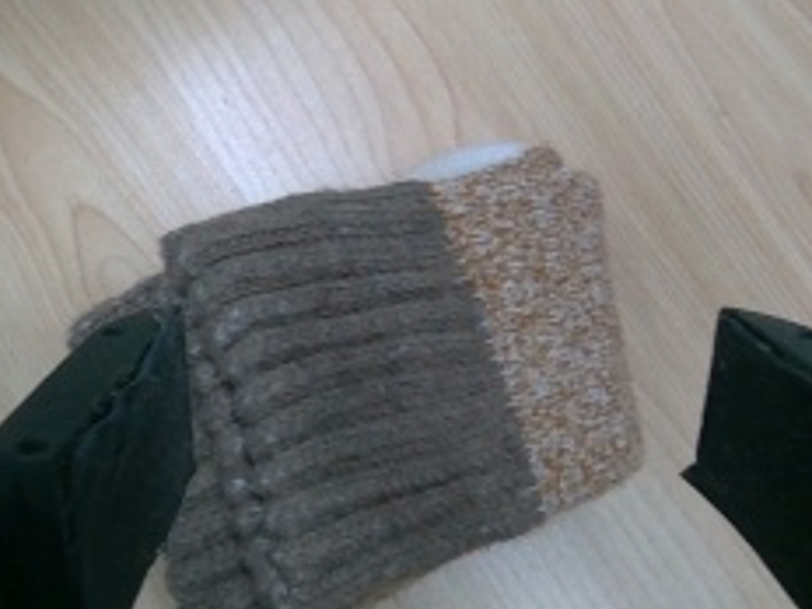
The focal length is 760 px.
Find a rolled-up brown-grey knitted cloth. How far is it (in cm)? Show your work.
Location: (414, 411)
Edge pixels: (311, 192), (437, 560)
Span in the image = sqrt((437 - 311)**2 + (560 - 192)**2) = 389 px
True span ~ 8.4 cm
Depth = focal length * true span / span in the image = 760 * 8.4 / 389 = 16.4 cm
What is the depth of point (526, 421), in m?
0.178
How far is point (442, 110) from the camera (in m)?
0.264
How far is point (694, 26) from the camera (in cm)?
28.7
